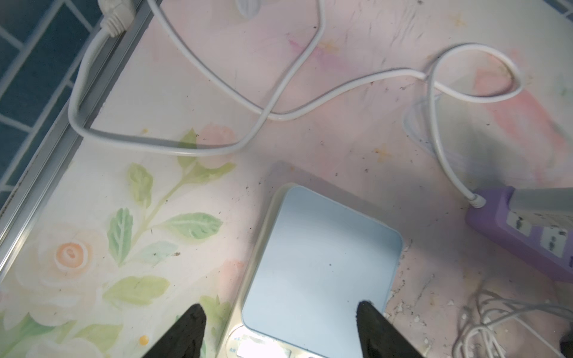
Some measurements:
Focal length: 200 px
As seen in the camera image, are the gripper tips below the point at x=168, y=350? no
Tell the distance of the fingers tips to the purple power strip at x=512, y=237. 288 millimetres
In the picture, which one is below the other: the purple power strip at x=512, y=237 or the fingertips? the fingertips
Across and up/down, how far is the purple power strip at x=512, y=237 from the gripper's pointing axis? 259 millimetres right and 55 millimetres down
